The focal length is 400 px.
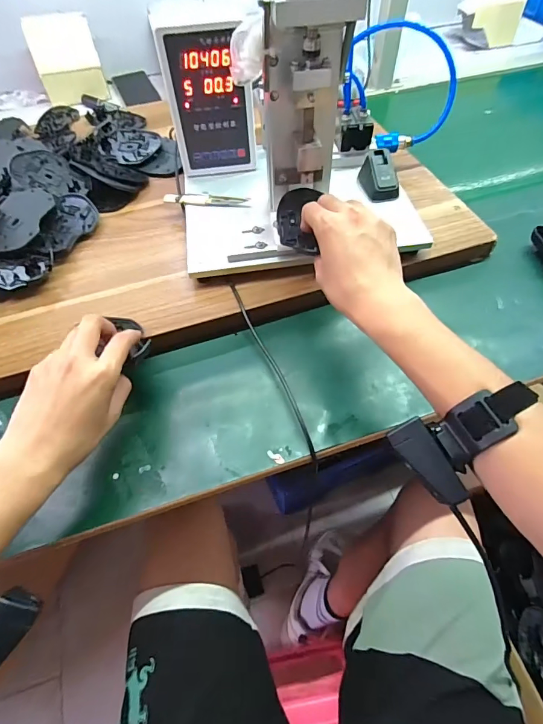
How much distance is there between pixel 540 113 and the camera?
1068mm

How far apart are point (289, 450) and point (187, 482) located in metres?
0.106

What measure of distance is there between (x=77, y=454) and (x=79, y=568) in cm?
82.0

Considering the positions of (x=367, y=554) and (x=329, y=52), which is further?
(x=367, y=554)

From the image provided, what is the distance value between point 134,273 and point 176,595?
15.22 inches

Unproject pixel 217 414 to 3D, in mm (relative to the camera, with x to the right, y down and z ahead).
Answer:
(-58, 56, 430)

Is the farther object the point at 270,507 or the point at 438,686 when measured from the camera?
the point at 270,507

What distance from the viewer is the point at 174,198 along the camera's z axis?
1.829ft

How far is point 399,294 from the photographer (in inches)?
13.50

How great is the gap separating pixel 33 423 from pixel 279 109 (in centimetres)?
38.0

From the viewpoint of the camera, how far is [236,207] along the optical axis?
0.545 m

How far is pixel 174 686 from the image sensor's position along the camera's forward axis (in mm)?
394

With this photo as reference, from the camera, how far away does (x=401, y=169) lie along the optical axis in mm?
636

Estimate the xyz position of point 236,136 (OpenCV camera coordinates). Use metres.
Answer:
(-0.049, -0.317, 0.557)

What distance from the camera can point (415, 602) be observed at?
464 mm

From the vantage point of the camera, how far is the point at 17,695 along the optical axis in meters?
0.861

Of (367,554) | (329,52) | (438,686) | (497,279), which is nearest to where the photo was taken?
(329,52)

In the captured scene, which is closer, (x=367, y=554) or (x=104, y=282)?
(x=104, y=282)

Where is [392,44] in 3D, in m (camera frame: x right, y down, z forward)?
(0.244, -0.641, 0.803)

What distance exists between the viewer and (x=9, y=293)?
19.17 inches

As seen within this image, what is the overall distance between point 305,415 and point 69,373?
22.9cm

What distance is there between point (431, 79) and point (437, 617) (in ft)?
3.355

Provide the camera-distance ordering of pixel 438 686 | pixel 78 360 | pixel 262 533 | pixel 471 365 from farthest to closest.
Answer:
pixel 262 533, pixel 438 686, pixel 78 360, pixel 471 365
